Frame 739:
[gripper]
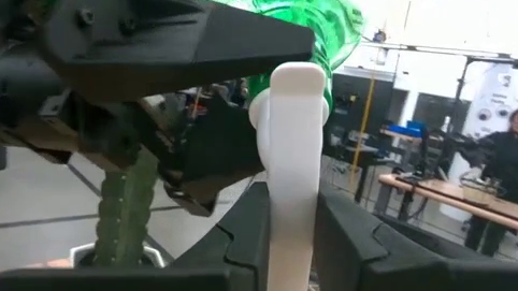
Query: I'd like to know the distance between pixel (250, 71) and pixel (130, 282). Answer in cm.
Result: 9.1 cm
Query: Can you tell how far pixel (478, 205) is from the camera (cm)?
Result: 220.8 cm
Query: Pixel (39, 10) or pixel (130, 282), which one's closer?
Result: pixel (130, 282)
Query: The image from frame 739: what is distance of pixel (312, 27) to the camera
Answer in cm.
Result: 13.1 cm
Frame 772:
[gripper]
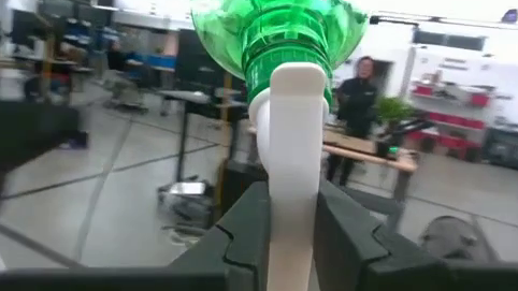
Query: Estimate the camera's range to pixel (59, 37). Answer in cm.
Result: 442.4 cm
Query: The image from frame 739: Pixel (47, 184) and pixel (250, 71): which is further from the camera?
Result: pixel (47, 184)
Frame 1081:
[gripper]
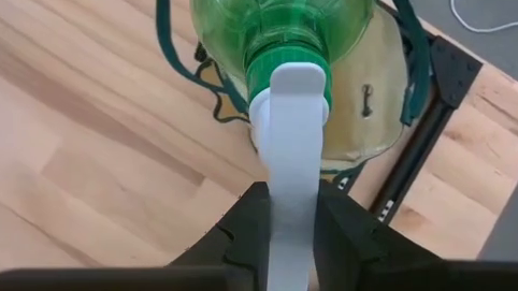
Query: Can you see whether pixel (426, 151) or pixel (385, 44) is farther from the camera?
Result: pixel (426, 151)
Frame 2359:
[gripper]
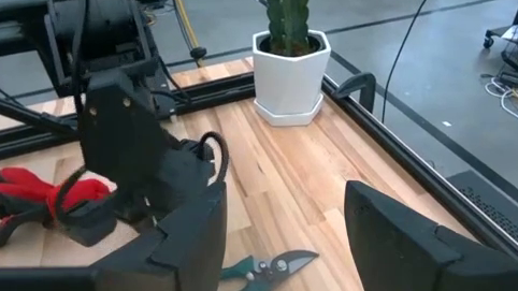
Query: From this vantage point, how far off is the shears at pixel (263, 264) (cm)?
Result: 41.6 cm
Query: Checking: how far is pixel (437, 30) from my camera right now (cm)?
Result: 299.6 cm
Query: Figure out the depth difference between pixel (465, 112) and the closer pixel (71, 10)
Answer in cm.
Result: 177.5 cm
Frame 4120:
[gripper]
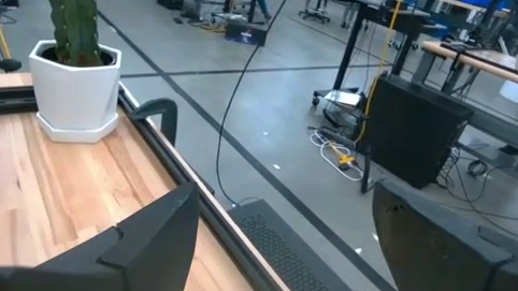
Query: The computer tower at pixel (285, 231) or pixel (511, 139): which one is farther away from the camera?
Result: pixel (511, 139)
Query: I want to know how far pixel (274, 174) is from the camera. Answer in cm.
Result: 214.0 cm
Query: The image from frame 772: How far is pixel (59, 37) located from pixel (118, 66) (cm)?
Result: 125.6 cm
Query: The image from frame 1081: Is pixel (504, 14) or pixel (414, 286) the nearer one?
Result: pixel (414, 286)
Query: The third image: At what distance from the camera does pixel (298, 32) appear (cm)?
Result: 12.3 cm
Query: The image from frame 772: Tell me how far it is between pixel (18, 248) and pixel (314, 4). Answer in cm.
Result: 263.3 cm
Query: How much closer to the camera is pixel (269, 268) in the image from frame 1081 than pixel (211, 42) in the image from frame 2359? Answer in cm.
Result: 298.5 cm
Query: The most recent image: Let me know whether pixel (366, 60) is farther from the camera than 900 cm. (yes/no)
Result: no
